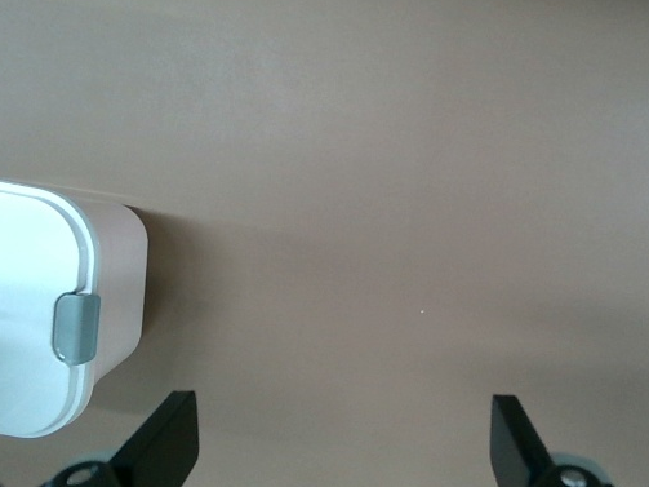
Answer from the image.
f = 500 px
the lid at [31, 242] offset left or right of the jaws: left: 30.6 cm
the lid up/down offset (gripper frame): up: 1.1 cm
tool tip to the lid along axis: 29.3 cm
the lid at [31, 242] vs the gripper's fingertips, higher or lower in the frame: higher
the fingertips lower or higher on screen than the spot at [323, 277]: lower
